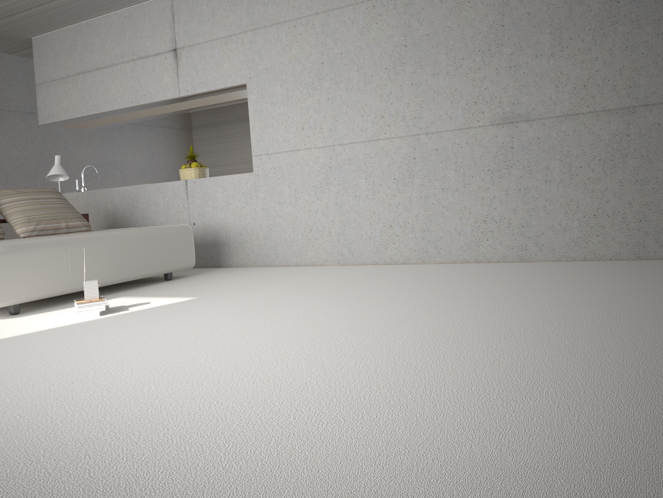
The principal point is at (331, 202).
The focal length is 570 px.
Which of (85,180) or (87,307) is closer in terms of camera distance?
(87,307)

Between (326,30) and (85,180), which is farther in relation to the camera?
(85,180)

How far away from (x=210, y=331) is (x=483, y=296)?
5.29ft

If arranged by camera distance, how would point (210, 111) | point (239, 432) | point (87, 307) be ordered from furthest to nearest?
point (210, 111) > point (87, 307) > point (239, 432)

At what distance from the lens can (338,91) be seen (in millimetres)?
5605

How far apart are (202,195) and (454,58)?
314 cm

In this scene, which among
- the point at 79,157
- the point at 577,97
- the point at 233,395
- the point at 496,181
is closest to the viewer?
the point at 233,395

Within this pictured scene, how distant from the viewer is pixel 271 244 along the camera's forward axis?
6.05 m

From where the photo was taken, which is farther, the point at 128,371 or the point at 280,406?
the point at 128,371

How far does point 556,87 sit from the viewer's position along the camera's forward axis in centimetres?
468

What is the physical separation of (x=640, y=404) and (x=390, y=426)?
2.33 feet

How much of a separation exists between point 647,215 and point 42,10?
6725 millimetres

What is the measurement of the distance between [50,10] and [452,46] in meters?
4.80

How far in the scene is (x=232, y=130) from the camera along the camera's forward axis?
11.3 m

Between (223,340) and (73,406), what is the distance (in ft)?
2.94

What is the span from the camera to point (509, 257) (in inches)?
193

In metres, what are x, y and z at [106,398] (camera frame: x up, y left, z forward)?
(-0.70, 0.81, 2.06)

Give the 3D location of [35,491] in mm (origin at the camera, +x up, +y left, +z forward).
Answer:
(-697, 718, 1387)

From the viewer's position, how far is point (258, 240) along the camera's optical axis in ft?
20.1

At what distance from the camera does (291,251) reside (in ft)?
19.5

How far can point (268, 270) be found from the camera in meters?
5.76

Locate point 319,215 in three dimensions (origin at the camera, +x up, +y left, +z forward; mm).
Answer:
(-125, 121, 5759)

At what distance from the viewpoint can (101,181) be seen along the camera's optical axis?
9.66 metres
